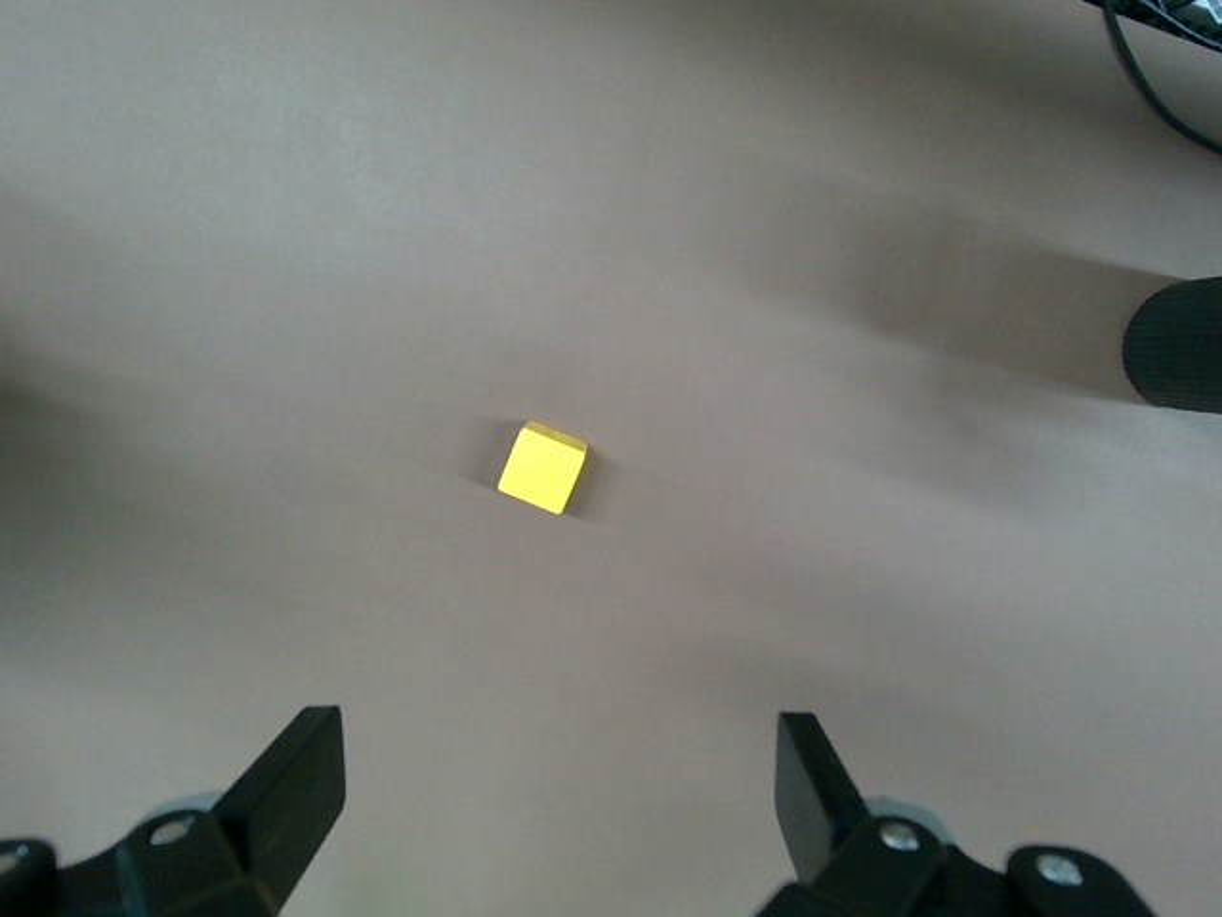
- How wide is the yellow block, so I know how far to open the claw? Answer in a sentence.
- From the image, the width of the yellow block is estimated at 2.0 inches.
- What's the distance from my viewpoint to the yellow block? Answer in a sentence.
- The camera sees the yellow block at a depth of 20.6 inches.
